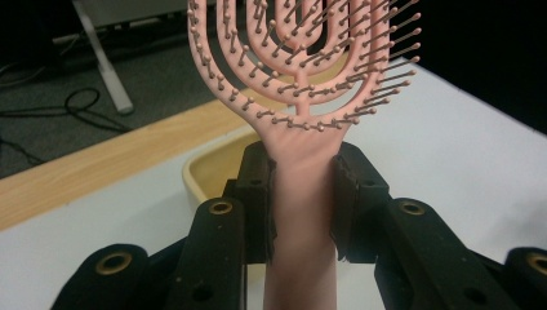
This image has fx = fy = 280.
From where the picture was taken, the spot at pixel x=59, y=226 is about 28.7 cm away.
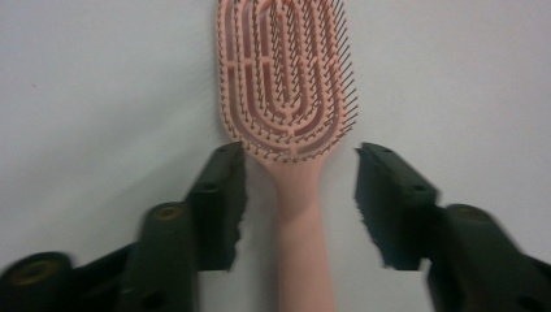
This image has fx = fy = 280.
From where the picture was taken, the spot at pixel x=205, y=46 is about 16.4 cm away.
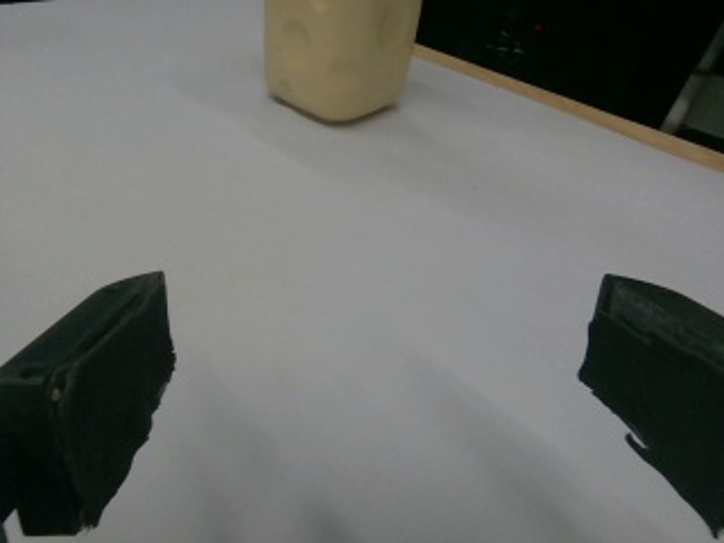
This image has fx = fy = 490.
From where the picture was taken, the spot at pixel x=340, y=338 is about 19.2 cm away.
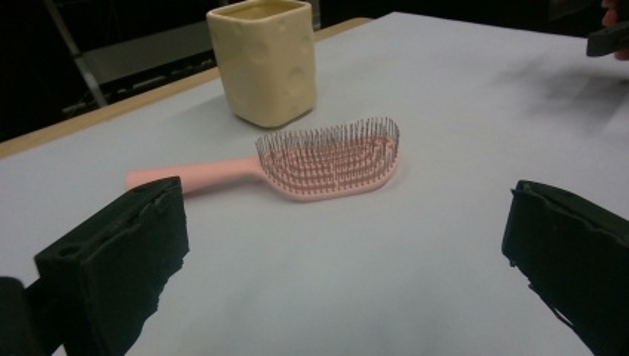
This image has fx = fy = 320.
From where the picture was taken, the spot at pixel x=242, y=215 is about 25.2 cm away.
